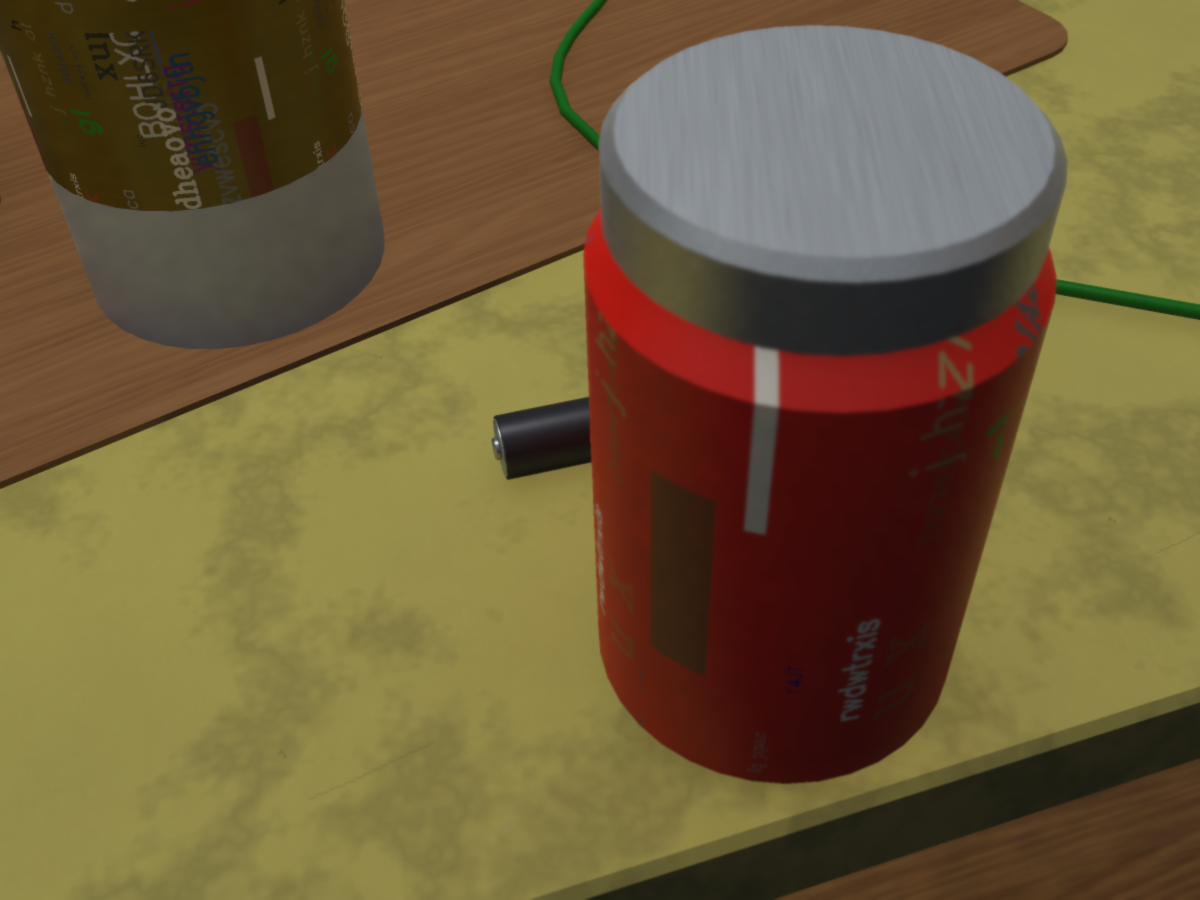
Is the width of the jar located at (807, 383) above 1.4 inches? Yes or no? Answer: Yes.
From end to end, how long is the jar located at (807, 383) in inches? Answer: 4.8 inches.
